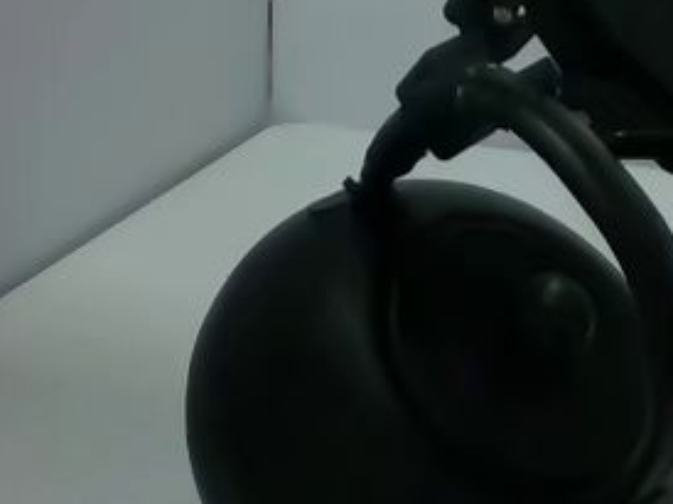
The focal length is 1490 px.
[request] Give the depth of the arched handle at [632, 232] relative to the camera.
A) 0.310m
B) 0.544m
[reply] A)
[request] Give the depth of the teapot at [431, 441] relative to the camera.
A) 0.055m
B) 0.329m
C) 0.099m
D) 0.181m
[reply] B)
[request] Give the depth of pixel [440, 291] relative to the camera.
A) 0.338m
B) 0.162m
[reply] A)
[request] Give the depth of pixel [273, 350] relative to the camera.
A) 1.416m
B) 0.882m
C) 0.343m
D) 0.550m
[reply] C)
[request] Give the depth of pixel [310, 389] relative to the camera.
A) 0.728m
B) 0.336m
C) 0.155m
[reply] B)
[request] Give the depth of pixel [190, 497] relative to the camera.
A) 0.185m
B) 0.926m
C) 0.542m
D) 0.317m
[reply] C)
